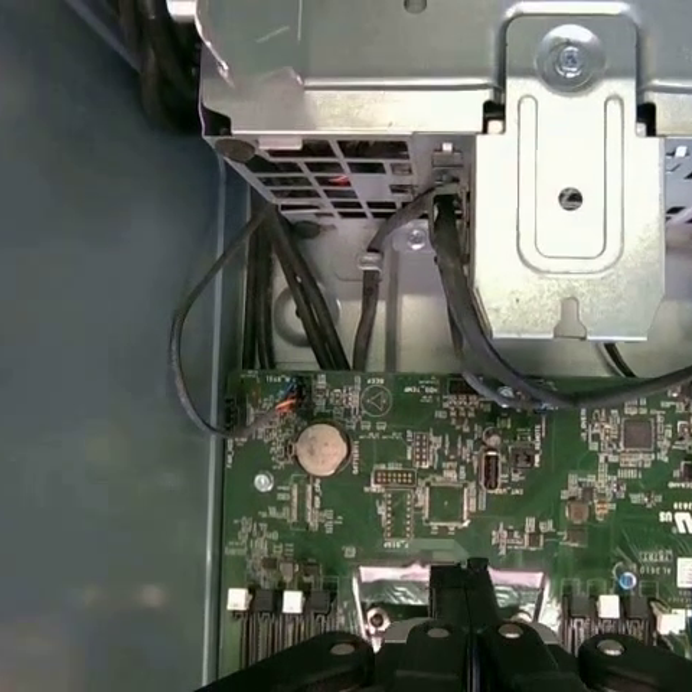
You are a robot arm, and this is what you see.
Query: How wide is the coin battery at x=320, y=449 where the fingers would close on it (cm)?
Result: 2.0 cm
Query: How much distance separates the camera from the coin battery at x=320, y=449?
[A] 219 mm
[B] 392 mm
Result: A
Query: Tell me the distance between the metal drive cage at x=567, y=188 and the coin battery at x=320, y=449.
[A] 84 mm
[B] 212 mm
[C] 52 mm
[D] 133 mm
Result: D
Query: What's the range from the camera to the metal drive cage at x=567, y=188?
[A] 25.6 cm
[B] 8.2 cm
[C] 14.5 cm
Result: C
